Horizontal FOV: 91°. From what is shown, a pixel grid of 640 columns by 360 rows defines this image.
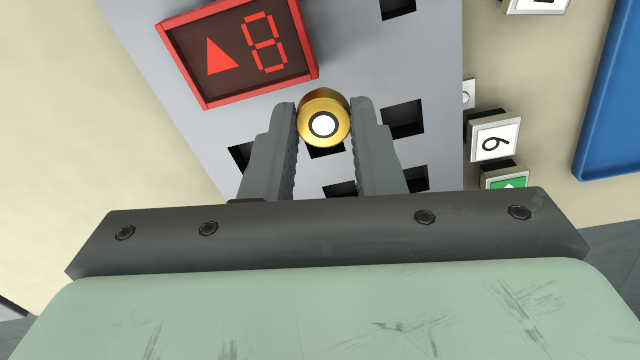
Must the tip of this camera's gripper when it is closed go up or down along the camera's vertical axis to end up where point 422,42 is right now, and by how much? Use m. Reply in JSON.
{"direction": "up", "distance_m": 0.047}

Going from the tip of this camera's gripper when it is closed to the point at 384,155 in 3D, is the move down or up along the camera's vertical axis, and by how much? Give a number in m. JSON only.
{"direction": "down", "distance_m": 0.023}

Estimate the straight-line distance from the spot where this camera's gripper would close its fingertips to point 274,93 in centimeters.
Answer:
5.7

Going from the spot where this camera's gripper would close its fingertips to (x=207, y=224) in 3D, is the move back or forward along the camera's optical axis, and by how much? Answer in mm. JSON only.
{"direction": "back", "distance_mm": 85}

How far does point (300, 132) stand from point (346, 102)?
2.7 cm

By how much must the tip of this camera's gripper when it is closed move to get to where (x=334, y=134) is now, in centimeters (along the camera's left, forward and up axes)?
(-0.5, -0.4, -0.9)

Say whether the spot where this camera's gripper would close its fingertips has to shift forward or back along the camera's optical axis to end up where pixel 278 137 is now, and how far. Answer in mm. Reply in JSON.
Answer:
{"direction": "back", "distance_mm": 33}

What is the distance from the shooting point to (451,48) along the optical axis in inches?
7.20

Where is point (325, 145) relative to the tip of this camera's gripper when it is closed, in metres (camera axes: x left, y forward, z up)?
(-0.001, 0.001, -0.014)

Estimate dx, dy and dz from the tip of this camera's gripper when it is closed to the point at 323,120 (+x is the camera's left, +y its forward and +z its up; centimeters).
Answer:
(0.0, -0.9, -0.3)

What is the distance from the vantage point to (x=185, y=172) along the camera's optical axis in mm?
288

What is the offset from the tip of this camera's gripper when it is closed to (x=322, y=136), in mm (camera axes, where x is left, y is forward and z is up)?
(1, -3, -10)

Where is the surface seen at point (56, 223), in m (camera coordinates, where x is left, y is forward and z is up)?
(0.281, 0.335, -0.046)

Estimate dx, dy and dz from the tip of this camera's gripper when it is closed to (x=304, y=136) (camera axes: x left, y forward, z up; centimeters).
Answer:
(1.0, -0.3, -1.0)

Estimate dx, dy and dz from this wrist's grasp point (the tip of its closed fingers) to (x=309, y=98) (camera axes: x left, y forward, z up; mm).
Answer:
(7, -12, 6)

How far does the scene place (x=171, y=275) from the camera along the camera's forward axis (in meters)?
0.066

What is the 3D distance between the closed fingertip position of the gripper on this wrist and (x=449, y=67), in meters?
0.089

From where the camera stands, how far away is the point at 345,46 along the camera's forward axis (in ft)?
0.600

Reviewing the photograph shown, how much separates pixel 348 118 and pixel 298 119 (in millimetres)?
24

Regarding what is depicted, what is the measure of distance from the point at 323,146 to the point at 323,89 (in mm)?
28
